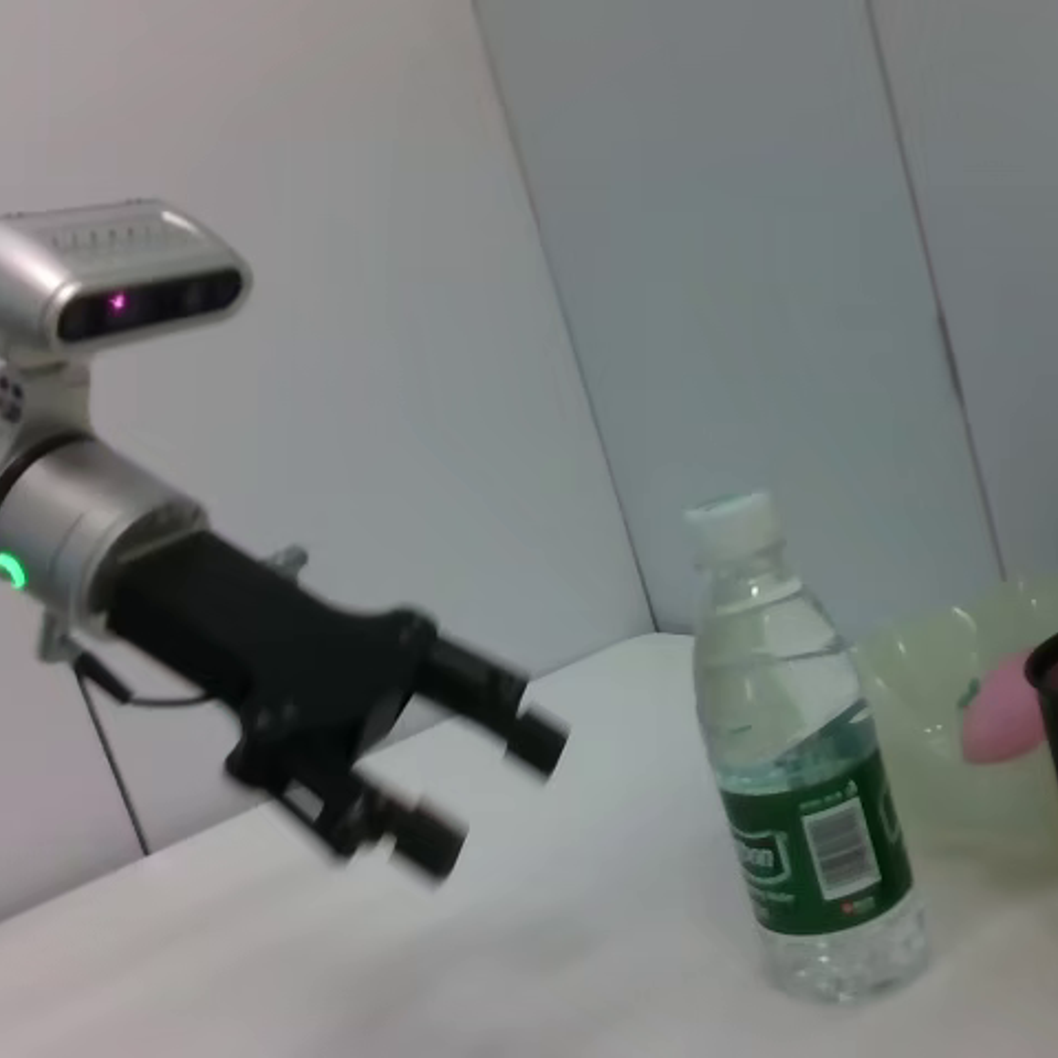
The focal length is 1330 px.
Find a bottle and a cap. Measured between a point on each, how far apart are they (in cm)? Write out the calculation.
Bottle: at (785, 717), depth ≈ 45.1 cm
Cap: at (732, 527), depth ≈ 44.8 cm
Offset in the image plane ≈ 6.7 cm
Depth offset = 45.1 − 44.8 = 0.3 cm
Straight-line distance = √(offset in the image plane² + depth offset²) = √(6.7² + 0.3²) = 6.7 cm
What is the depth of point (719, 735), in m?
0.462
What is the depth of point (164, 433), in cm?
88.4
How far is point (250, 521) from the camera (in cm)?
91.3
